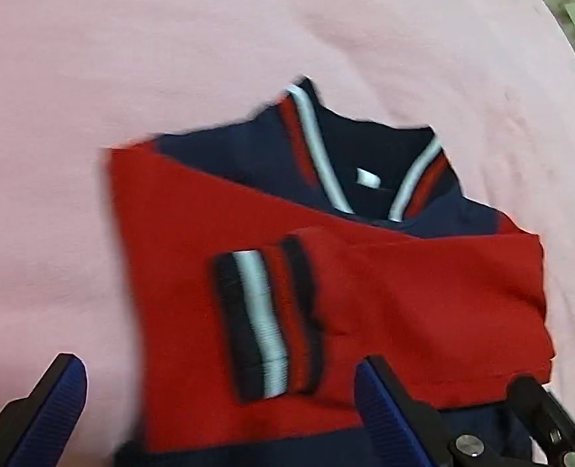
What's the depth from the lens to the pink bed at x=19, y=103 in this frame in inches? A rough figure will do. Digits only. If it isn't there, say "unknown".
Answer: 6
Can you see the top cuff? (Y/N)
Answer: Y
